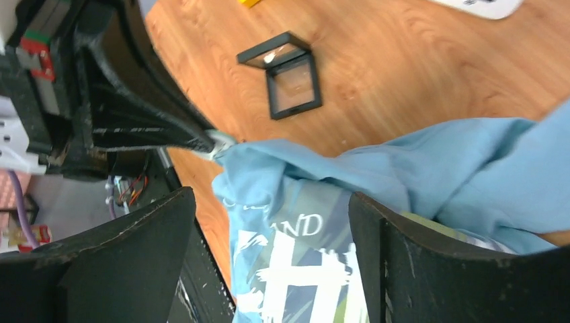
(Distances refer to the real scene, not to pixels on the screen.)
1. Please determine how far apart the spot at (548,74) and the spot at (353,12) are.
20.0cm
2. Please determine how far apart the spot at (281,280) and the spot at (288,256) are.
2.5cm
3. Please determine how far apart the spot at (343,110) and the spot at (63,91) are.
26.8cm
4. is the spot at (367,140) behind the spot at (281,280) depth-wise
Write 1 for yes and 0 for no.
1
